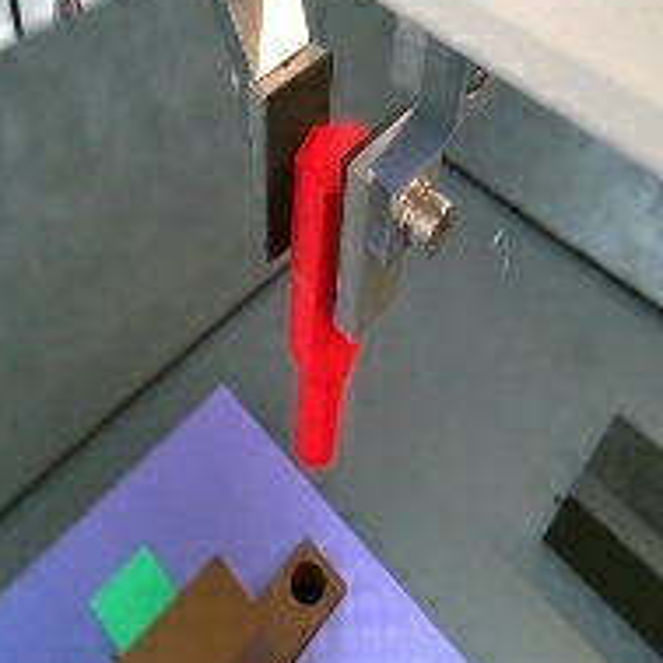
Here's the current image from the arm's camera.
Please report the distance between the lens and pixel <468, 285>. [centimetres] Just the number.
52.0
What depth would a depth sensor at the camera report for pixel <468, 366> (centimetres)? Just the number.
46.9
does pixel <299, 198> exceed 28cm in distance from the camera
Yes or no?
no
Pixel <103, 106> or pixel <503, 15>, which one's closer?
pixel <503, 15>
